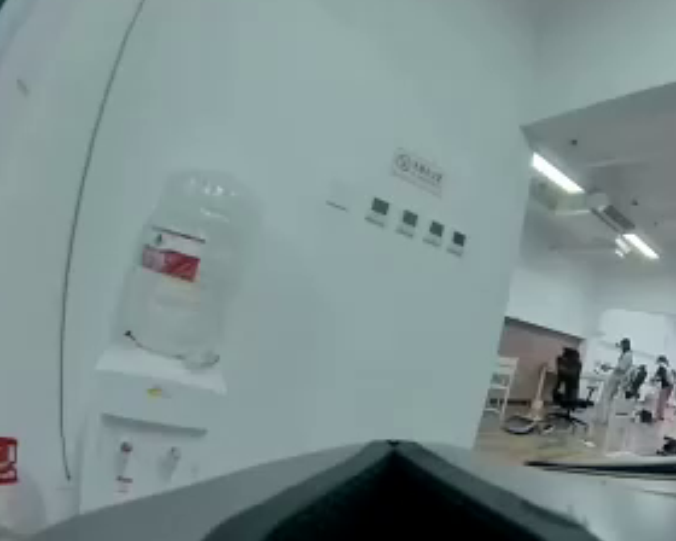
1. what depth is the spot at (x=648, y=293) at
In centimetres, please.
Approximately 439.6 centimetres
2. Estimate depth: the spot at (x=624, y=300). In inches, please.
Approximately 179.9 inches
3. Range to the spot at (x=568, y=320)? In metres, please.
Approximately 4.533 metres
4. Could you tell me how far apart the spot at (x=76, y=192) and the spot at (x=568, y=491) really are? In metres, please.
Approximately 1.149 metres
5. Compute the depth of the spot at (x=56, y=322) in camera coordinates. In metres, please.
Approximately 0.875 metres
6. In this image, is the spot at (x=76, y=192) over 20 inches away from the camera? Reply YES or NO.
YES
